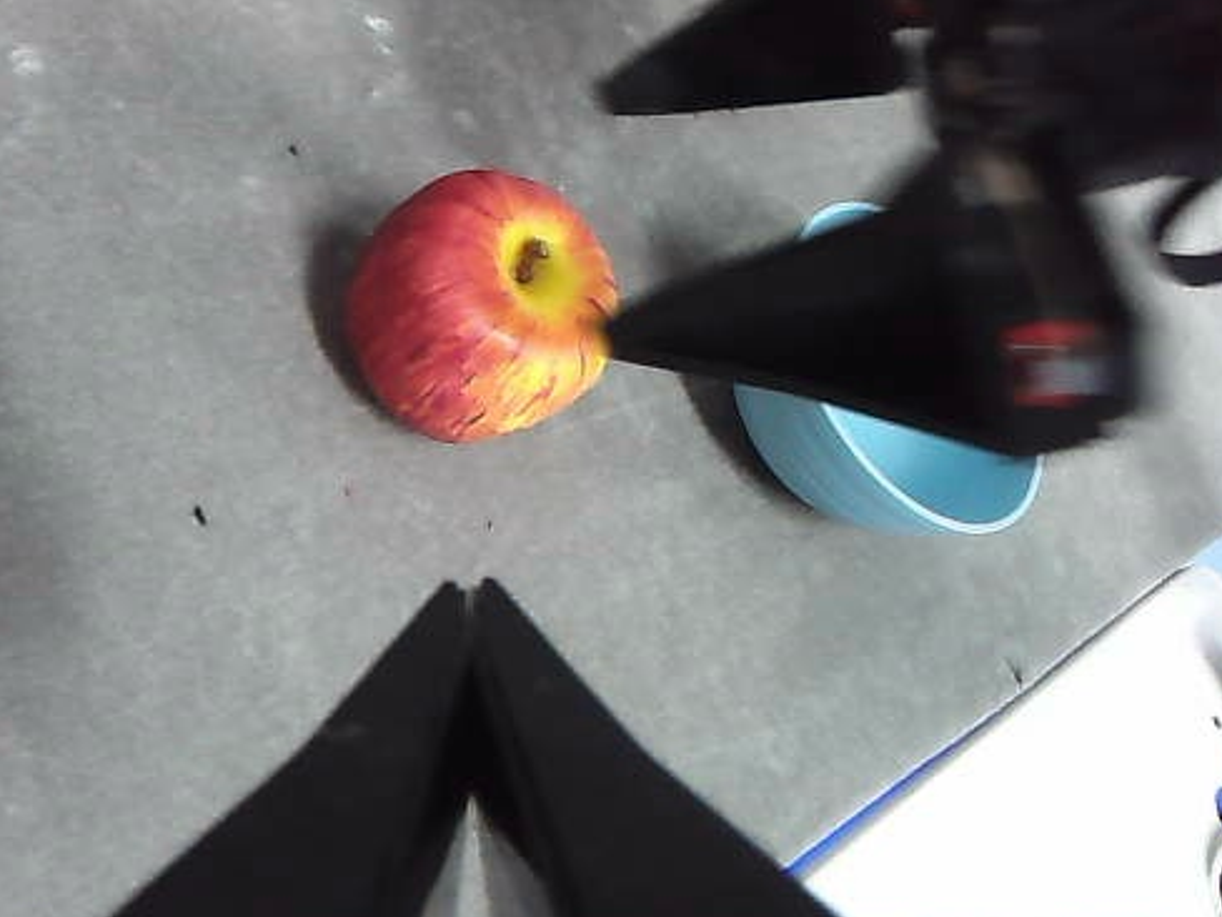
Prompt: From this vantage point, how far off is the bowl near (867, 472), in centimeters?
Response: 34.4 cm

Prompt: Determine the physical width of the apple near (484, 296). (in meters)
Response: 0.074 m

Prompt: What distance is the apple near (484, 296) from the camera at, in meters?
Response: 0.296 m

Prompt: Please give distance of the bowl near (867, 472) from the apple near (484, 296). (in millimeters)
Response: 135 mm

